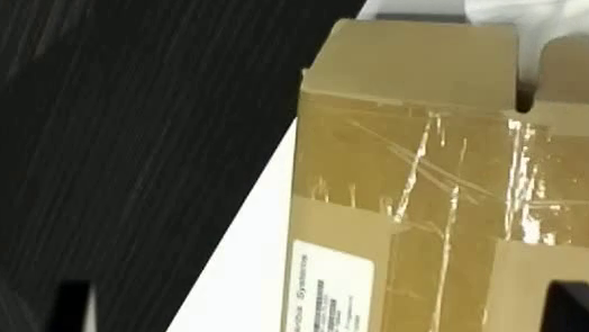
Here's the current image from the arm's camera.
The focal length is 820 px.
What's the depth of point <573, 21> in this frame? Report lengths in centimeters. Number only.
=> 39.0
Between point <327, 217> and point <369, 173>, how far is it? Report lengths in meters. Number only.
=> 0.035
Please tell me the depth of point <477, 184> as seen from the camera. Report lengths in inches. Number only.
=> 15.1
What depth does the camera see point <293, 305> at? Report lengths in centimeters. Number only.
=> 45.3
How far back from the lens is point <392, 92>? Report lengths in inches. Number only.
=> 16.0
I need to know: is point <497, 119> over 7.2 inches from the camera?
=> yes
